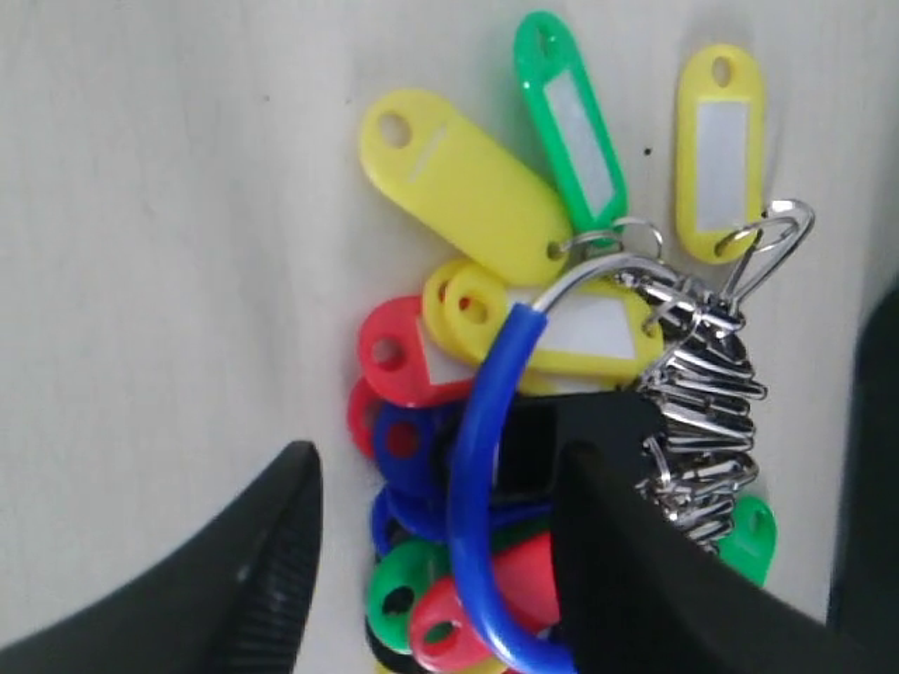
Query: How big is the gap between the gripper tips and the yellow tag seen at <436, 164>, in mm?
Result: 58
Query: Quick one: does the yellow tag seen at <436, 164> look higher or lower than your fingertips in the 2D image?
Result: higher
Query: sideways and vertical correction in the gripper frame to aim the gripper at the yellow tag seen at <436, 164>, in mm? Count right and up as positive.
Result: [-1, 53]
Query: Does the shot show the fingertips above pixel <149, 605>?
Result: yes
